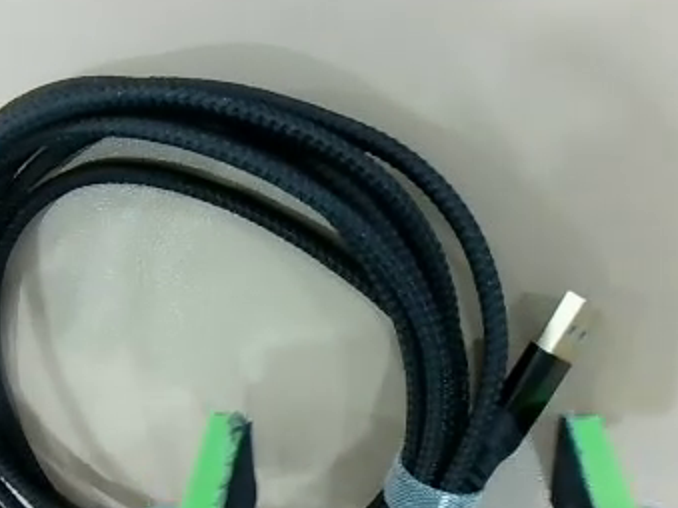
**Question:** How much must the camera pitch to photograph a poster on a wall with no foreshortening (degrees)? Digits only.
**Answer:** 72

